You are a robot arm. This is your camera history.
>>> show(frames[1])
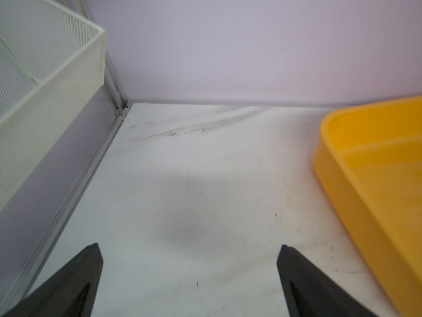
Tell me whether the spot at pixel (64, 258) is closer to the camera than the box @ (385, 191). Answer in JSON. {"result": true}
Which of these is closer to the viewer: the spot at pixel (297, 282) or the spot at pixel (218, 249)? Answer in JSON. {"result": "spot at pixel (297, 282)"}
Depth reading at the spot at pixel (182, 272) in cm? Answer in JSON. {"result_cm": 21.0}
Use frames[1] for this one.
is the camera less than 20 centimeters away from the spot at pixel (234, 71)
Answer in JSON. {"result": false}
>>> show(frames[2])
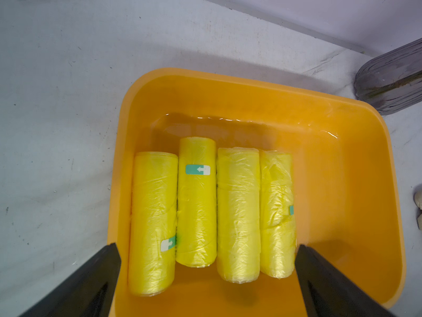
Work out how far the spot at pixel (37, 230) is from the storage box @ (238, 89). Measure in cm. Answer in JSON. {"result_cm": 26.2}
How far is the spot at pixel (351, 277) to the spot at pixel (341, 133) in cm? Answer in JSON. {"result_cm": 20.6}
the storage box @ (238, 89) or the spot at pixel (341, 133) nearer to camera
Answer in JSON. {"result": "storage box @ (238, 89)"}
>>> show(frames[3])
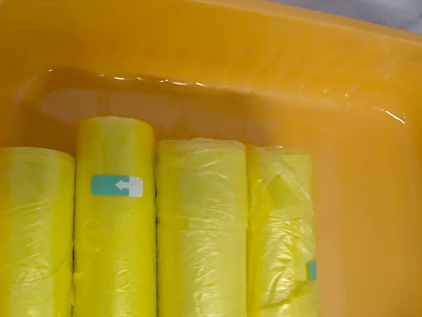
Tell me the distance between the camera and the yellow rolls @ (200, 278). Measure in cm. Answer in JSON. {"result_cm": 18.3}
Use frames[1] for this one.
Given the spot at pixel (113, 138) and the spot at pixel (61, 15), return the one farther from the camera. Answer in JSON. {"result": "spot at pixel (113, 138)"}
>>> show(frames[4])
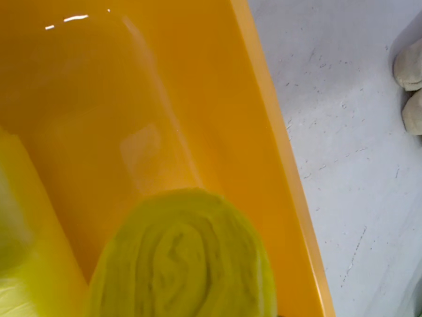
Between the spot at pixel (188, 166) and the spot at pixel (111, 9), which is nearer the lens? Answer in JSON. {"result": "spot at pixel (111, 9)"}
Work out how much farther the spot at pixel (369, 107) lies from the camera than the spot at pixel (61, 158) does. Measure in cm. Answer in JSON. {"result_cm": 11.0}
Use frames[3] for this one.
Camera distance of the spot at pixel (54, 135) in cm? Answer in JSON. {"result_cm": 21.3}
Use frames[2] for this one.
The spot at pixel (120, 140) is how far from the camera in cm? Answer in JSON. {"result_cm": 16.5}
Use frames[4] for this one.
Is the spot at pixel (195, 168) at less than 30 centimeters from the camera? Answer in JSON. {"result": true}
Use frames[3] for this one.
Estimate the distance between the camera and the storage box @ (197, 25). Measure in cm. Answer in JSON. {"result_cm": 21.0}
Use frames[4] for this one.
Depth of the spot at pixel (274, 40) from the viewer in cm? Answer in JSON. {"result_cm": 21.0}
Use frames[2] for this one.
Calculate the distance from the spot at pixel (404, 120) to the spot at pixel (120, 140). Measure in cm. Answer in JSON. {"result_cm": 53.9}
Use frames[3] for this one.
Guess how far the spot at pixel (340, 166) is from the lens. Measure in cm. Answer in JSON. {"result_cm": 30.4}
